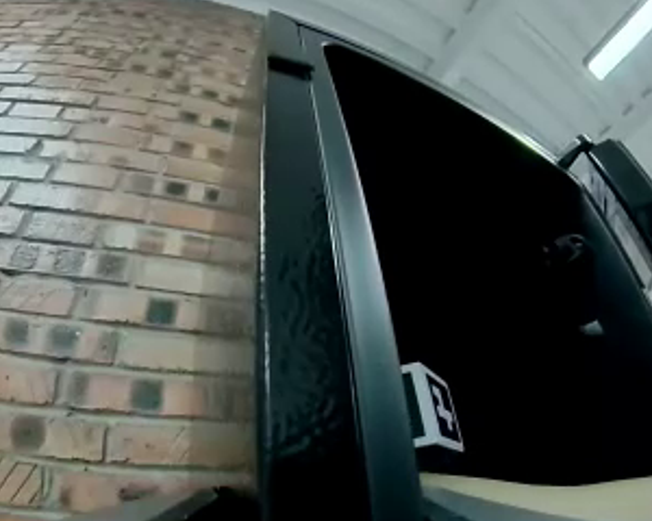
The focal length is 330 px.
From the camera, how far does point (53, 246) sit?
15.45 inches

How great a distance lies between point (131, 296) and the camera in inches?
15.95

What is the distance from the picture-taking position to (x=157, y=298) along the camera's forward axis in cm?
42.0

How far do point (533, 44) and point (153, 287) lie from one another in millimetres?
2492

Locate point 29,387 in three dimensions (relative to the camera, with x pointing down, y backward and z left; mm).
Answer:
(138, -284, 353)

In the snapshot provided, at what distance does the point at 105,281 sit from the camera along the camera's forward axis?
40.1cm

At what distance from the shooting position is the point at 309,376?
7.5 cm

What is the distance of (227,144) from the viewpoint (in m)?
0.670

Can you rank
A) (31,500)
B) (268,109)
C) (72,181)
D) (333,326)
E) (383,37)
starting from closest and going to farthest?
(333,326) < (268,109) < (31,500) < (72,181) < (383,37)

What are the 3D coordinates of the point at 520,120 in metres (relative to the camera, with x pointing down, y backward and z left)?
(-1.057, -2.200, -1.407)

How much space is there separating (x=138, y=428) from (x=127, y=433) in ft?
0.046

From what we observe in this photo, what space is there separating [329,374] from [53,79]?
3.040ft

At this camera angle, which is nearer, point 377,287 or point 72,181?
point 377,287

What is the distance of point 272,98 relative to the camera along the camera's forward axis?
5.05 inches

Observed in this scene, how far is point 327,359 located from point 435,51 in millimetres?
2299

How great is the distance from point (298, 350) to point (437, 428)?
0.181m

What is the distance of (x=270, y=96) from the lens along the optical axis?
12.9cm

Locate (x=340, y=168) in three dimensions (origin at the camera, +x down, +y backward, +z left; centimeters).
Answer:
(-3.3, -11.6, -0.5)

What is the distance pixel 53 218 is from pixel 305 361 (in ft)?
1.775

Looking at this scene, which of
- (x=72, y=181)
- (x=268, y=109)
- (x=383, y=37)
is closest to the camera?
(x=268, y=109)

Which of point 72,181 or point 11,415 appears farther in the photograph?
point 72,181

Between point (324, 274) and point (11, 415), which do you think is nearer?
point (324, 274)

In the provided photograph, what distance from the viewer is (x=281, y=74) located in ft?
0.463
